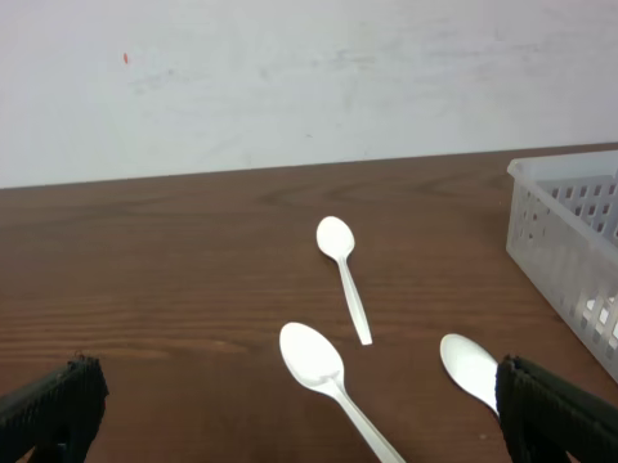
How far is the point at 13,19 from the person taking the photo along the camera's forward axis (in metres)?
0.490

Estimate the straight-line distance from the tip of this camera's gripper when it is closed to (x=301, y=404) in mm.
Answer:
201

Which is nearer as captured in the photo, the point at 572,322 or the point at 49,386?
the point at 49,386

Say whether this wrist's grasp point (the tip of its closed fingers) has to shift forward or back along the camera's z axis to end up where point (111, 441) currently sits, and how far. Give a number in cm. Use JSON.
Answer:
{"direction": "forward", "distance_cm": 16.7}

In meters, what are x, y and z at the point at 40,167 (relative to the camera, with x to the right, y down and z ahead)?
(-0.389, -0.092, 0.588)

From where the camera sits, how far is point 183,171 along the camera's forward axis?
1.967ft

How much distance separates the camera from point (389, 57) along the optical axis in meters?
0.528

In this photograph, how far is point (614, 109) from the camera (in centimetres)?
58.1

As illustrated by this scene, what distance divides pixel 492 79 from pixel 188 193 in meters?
0.427

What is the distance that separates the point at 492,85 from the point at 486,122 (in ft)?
0.164

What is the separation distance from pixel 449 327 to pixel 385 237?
13.4cm

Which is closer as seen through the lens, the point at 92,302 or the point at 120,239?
the point at 92,302

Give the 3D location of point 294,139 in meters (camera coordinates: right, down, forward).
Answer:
(-0.021, -0.127, 0.578)

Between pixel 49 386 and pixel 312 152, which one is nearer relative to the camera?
pixel 49 386

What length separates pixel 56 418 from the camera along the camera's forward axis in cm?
7.7

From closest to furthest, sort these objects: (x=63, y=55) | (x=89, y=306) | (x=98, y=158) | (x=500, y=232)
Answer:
1. (x=89, y=306)
2. (x=500, y=232)
3. (x=63, y=55)
4. (x=98, y=158)

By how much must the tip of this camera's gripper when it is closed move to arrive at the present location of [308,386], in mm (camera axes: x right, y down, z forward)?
(3, 72, 191)

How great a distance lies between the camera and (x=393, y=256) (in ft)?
1.362

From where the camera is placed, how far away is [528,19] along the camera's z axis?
1.686 ft

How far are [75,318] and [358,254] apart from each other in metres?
0.268

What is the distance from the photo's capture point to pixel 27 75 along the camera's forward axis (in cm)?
52.2

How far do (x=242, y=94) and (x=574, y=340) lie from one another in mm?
449

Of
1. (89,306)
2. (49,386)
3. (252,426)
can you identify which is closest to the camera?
(49,386)

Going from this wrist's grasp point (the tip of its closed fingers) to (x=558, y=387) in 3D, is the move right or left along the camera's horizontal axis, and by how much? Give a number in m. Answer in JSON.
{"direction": "right", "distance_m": 0.048}

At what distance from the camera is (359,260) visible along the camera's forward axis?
41.2cm

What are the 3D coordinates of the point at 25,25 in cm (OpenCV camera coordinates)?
(-34.7, -25.2, 49.4)

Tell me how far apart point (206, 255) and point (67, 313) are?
13.7cm
